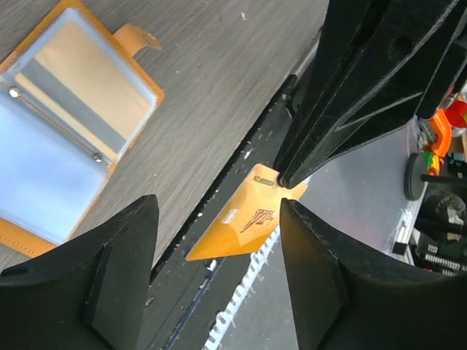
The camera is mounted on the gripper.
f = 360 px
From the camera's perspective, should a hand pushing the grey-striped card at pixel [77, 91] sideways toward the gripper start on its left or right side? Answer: left
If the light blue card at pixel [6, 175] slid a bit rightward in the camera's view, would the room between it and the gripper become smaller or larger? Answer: smaller
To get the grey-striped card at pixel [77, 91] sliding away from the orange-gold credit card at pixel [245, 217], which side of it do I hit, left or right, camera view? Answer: right
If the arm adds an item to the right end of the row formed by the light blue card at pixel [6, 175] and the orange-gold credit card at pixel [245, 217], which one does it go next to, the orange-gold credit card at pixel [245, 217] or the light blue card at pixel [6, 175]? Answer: the orange-gold credit card
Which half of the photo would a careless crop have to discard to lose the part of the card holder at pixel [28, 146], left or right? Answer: left
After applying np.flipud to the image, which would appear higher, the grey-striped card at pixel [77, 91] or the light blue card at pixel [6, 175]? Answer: the light blue card
